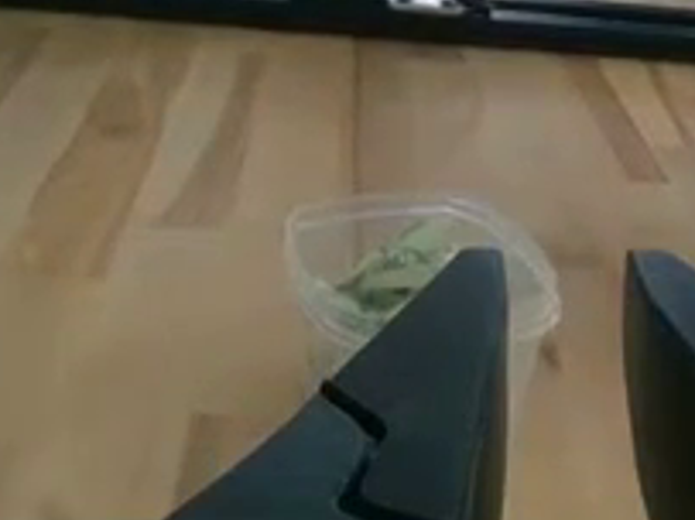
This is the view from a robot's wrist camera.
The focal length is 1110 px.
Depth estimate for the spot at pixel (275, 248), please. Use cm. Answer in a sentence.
The depth is 48.3 cm.

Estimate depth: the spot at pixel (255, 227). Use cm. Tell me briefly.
49.7 cm from the camera.

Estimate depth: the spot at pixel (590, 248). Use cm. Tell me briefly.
50.0 cm.

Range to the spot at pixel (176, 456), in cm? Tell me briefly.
Depth: 36.3 cm.

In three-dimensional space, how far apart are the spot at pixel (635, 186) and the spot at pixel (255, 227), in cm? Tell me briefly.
About 20.1 cm, straight-line.

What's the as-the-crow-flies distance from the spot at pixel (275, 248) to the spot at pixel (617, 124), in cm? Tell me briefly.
Looks like 25.4 cm.

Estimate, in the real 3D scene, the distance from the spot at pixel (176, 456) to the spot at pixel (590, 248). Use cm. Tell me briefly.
Close to 22.2 cm.

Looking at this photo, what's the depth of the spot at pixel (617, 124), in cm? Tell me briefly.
Looks like 63.8 cm.

